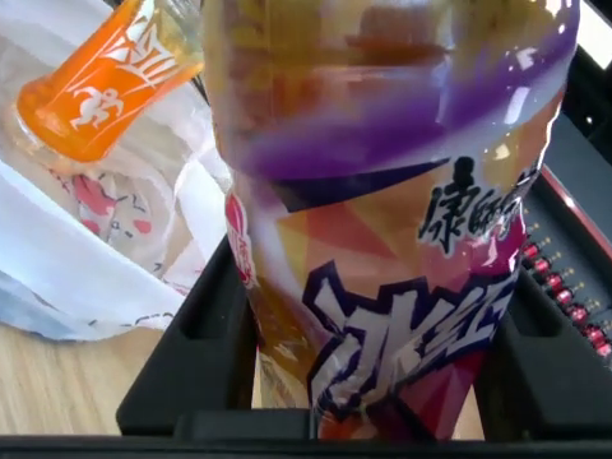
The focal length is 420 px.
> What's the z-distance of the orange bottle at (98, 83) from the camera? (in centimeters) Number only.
28.8
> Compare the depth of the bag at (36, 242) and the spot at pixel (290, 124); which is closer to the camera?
spot at pixel (290, 124)
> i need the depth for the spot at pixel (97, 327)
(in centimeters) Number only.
23.8
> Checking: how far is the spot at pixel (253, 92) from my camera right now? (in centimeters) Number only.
6.0
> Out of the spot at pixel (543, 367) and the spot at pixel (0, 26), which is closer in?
spot at pixel (543, 367)
